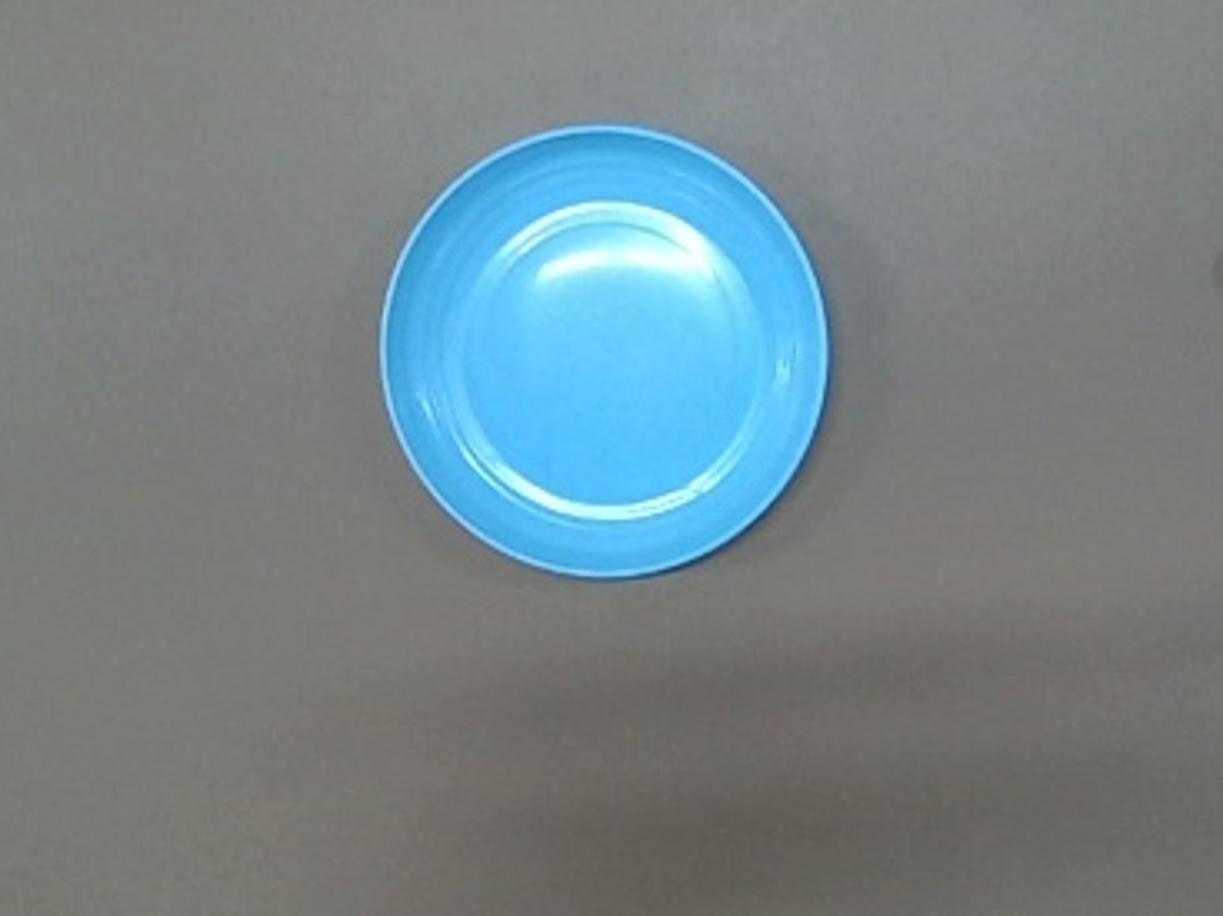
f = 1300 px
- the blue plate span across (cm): 19.8
